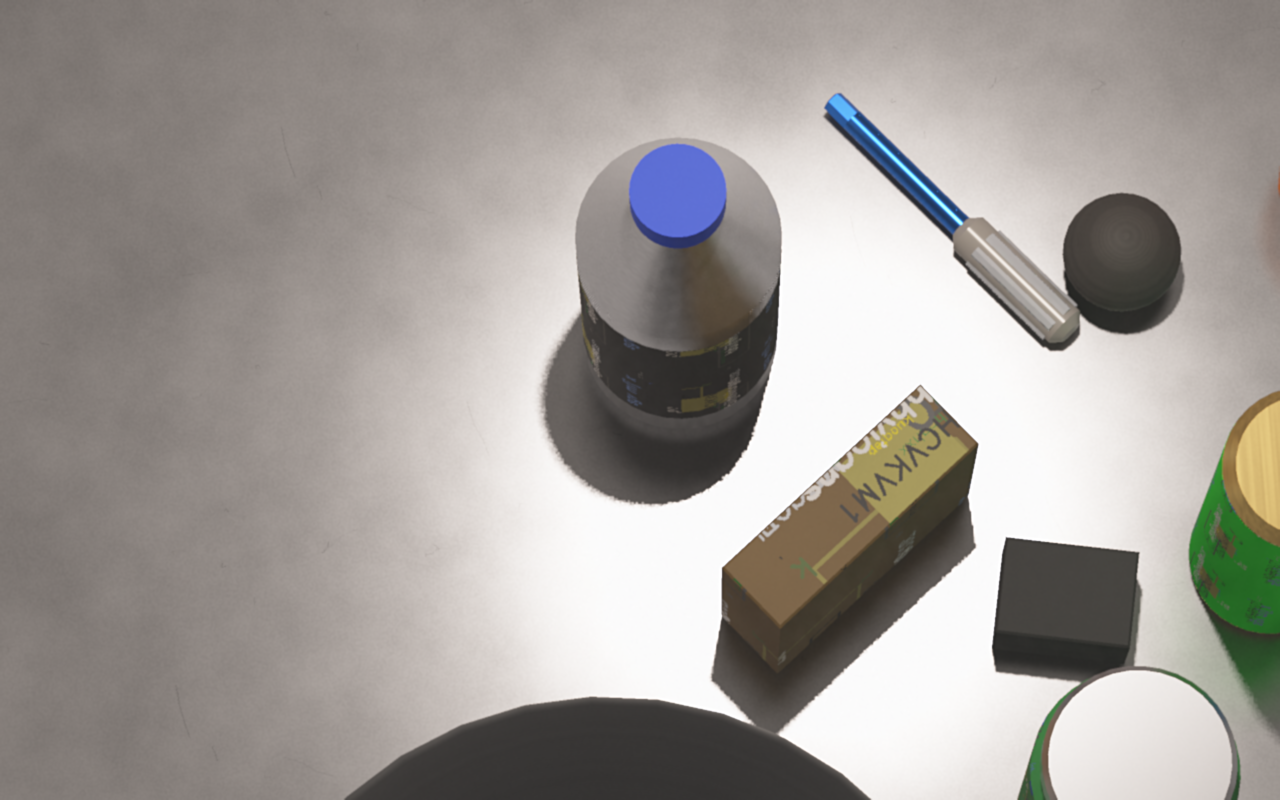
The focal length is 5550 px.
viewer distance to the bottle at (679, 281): 1.73 m
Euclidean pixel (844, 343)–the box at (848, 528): 0.11 m
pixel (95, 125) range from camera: 1.90 m
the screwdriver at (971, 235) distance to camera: 1.87 m
